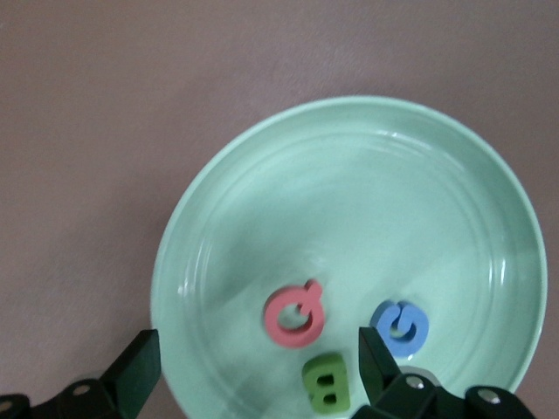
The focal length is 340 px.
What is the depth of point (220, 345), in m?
0.179
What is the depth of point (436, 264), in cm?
18.9
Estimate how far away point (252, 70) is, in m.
0.175
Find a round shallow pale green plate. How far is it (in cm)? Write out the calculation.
Position in the image: (373, 196)
Endpoints: (153, 288), (538, 225)
Size in the image = sqrt((538 - 153)^2 + (288 - 225)^2) = 390 px
Physical size: about 18.9 cm
Depth = focal length * physical size / size in the image = 340 * 18.9 / 390 = 16.5 cm
